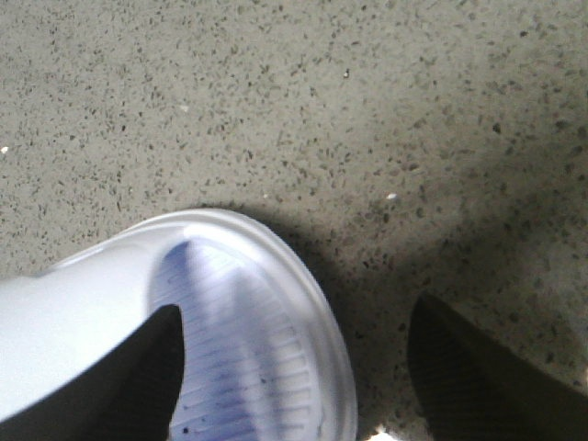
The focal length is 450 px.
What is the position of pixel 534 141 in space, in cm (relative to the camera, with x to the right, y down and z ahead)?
(6.9, -2.0, 13.2)

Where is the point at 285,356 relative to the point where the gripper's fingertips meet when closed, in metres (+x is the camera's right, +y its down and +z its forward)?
(-0.004, 0.011, 0.016)

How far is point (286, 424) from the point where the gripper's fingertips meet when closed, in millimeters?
32

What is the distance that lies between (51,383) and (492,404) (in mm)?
117

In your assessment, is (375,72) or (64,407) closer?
(64,407)

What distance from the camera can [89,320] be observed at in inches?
5.28

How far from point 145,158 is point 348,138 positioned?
9.1 cm

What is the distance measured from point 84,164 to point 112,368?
0.15 meters

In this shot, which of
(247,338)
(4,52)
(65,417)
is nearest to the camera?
(65,417)

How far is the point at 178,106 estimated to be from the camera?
19.1cm

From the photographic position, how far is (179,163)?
185 mm

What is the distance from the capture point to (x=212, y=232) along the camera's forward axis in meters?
0.14

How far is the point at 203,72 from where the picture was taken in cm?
18.9

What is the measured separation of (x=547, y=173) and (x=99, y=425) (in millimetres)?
125

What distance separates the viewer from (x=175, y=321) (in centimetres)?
10.4

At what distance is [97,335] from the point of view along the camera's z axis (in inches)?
5.17

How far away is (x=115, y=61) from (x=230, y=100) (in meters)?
0.07

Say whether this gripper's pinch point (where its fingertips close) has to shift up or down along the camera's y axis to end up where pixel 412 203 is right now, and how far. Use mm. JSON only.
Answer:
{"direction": "up", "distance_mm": 34}

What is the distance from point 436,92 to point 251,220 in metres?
0.07

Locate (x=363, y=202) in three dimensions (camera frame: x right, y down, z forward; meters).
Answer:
(0.022, -0.003, 0.150)

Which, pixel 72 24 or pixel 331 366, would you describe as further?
pixel 72 24

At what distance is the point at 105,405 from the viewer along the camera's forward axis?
0.234 feet

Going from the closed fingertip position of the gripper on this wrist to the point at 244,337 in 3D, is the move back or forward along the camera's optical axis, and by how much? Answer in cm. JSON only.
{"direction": "forward", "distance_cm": 2.5}

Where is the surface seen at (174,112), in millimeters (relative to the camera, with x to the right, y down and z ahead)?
(-52, -42, 191)

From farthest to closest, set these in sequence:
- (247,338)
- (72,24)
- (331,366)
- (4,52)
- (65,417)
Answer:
(4,52) → (72,24) → (247,338) → (331,366) → (65,417)

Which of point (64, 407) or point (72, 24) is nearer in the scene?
point (64, 407)

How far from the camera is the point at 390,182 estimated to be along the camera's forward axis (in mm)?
147
